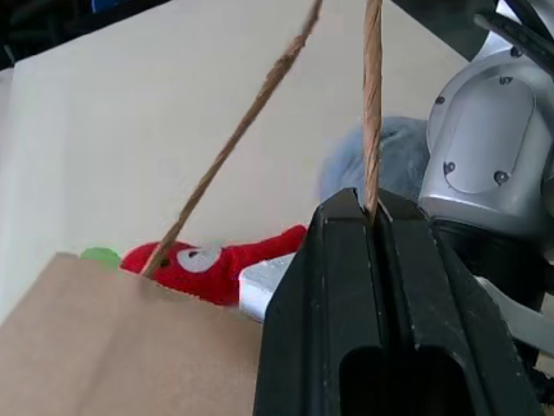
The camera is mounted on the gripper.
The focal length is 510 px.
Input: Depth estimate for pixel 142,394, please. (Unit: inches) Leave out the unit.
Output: 4.7
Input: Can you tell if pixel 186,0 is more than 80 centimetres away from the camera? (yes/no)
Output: No.
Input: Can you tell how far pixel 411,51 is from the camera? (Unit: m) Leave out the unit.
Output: 0.390
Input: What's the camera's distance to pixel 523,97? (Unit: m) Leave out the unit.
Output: 0.166
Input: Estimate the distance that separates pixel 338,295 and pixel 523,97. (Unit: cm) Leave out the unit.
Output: 13.7
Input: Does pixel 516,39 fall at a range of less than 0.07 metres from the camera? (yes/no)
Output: No.
